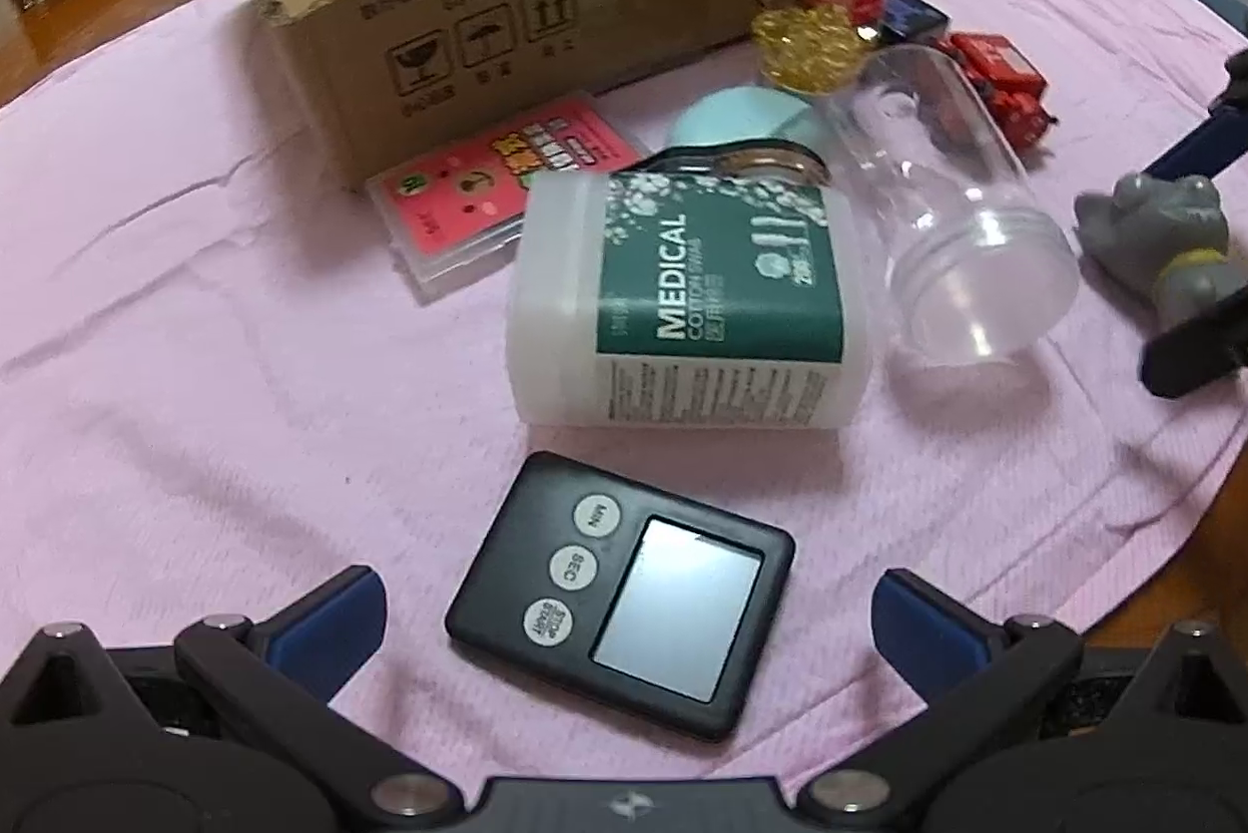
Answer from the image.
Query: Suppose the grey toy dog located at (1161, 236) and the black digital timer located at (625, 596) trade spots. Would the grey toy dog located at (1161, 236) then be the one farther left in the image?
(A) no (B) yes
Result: B
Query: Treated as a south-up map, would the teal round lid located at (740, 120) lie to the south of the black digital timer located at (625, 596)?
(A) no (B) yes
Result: B
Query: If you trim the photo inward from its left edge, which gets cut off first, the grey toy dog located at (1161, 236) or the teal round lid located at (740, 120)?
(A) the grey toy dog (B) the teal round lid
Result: B
